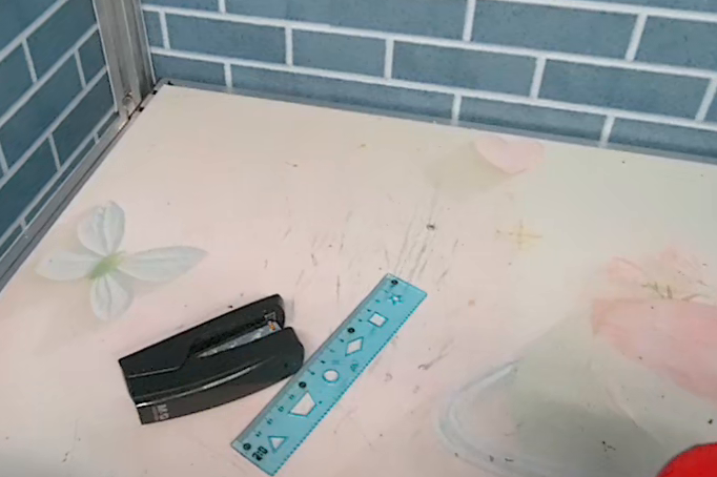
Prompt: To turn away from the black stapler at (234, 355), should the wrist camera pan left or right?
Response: right

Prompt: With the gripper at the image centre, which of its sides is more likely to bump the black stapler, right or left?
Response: left

